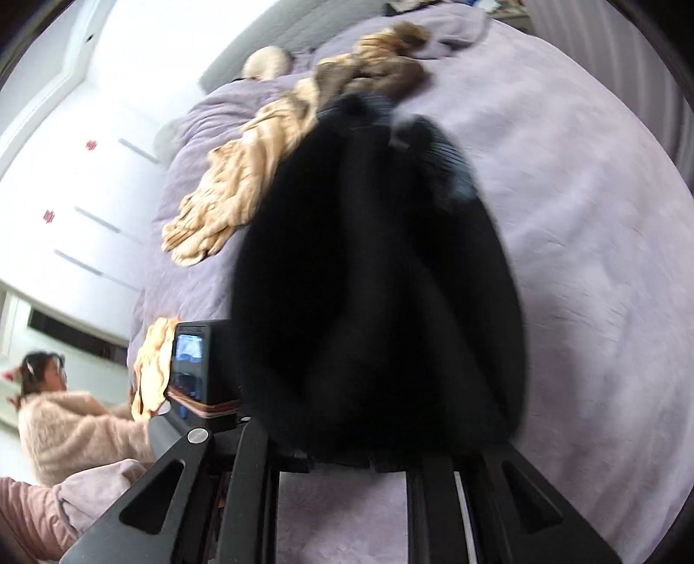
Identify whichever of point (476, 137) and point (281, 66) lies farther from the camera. Point (281, 66)
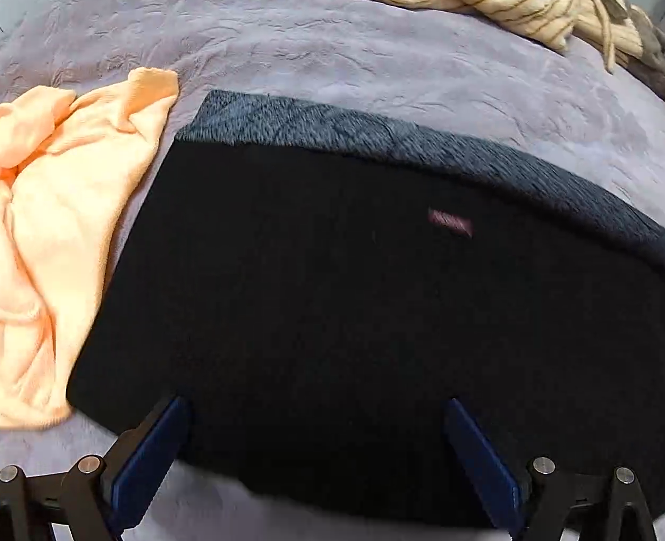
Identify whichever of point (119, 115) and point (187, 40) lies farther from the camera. Point (187, 40)
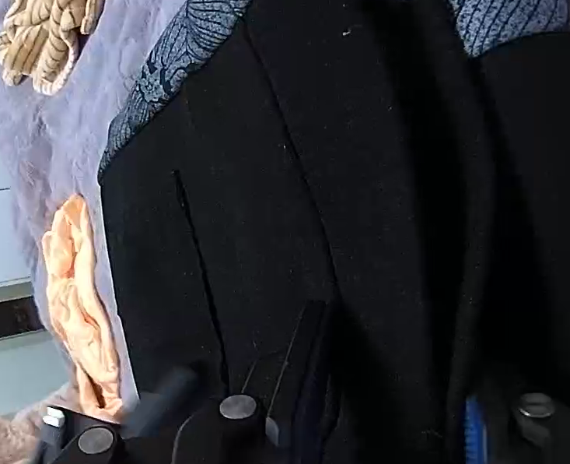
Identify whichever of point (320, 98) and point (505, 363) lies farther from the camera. Point (320, 98)
